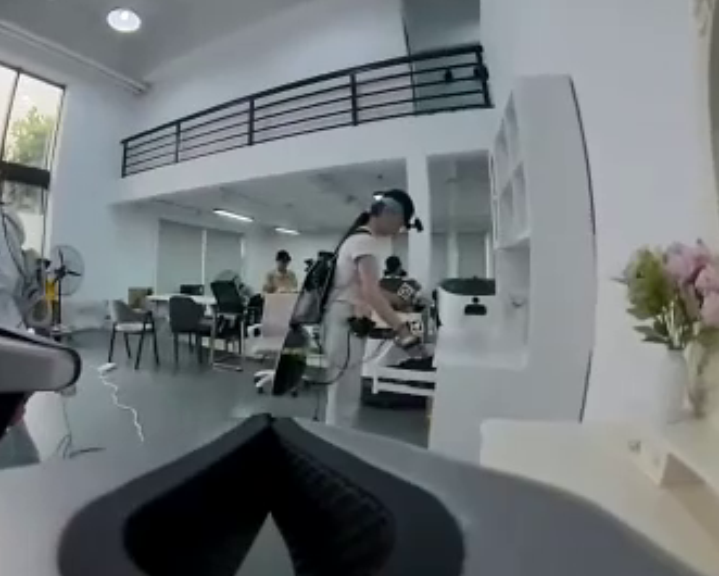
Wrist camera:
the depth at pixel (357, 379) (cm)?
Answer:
176.2 cm
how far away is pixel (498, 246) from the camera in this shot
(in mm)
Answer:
1966 mm
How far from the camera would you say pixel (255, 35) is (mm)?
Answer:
3906 mm
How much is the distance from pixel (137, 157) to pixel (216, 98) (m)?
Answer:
1.813 m
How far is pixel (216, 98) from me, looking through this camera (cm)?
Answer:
408.5 cm
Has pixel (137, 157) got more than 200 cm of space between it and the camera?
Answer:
yes
